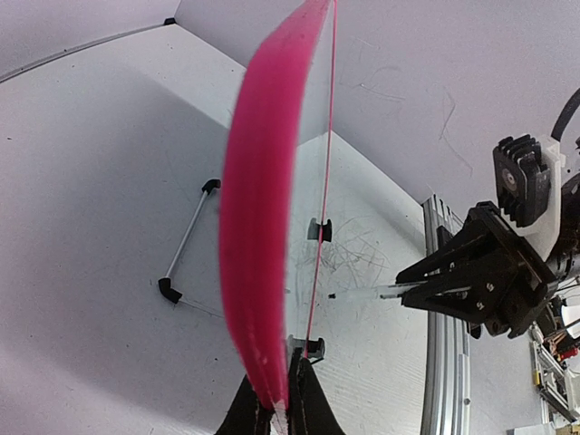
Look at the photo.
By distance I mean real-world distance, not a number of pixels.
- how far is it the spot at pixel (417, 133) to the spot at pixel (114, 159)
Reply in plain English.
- The spot at pixel (417, 133) and the spot at pixel (114, 159) are 0.572 m apart.
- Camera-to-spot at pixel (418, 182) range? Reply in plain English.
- The spot at pixel (418, 182) lies at roughly 0.669 m from the camera.
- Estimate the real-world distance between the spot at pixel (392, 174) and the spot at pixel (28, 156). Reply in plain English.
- A string stretched from the spot at pixel (392, 174) to the spot at pixel (28, 156) would measure 0.677 m.
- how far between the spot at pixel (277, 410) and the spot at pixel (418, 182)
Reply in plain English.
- The distance separating the spot at pixel (277, 410) and the spot at pixel (418, 182) is roughly 0.691 m.
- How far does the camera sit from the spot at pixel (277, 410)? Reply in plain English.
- In this image, the depth of the spot at pixel (277, 410) is roughly 0.065 m.
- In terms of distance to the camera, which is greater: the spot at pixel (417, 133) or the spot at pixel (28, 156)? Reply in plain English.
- Between the spot at pixel (417, 133) and the spot at pixel (28, 156), the greater distance from the camera belongs to the spot at pixel (417, 133).
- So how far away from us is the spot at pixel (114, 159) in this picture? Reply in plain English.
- The spot at pixel (114, 159) has a depth from the camera of 0.307 m.
